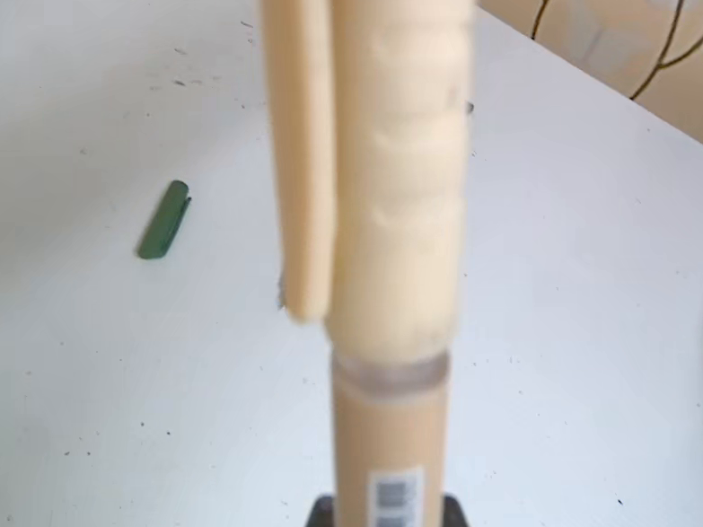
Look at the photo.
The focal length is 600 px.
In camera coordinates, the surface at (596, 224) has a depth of 19.1 inches.
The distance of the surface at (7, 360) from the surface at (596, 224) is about 16.6 inches.
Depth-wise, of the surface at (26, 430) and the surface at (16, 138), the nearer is the surface at (26, 430).
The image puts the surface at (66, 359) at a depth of 14.1 inches.
